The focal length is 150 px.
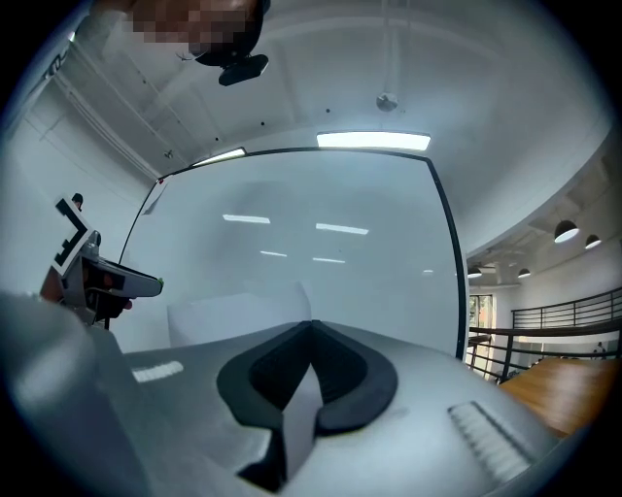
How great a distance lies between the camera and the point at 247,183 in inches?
14.41

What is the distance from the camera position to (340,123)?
71.81 inches

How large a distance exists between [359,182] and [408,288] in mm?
252

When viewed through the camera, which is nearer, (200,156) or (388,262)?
(388,262)

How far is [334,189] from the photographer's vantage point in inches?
12.67

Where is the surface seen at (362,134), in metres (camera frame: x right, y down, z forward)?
(0.526, -1.157, 1.241)

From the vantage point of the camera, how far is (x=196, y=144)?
216.6cm

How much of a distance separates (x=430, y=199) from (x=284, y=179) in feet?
1.194

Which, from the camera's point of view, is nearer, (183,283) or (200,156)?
(183,283)

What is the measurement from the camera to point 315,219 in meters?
0.299

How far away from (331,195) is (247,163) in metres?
0.299

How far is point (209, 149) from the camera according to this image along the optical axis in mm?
2325

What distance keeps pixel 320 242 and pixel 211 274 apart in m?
0.247

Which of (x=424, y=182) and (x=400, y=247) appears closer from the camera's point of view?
(x=400, y=247)

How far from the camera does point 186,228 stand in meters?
0.345

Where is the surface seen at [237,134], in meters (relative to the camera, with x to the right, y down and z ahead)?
(-1.325, -2.029, 2.089)

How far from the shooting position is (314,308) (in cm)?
23.5

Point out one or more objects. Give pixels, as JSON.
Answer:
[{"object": "sheet", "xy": [237, 312]}]
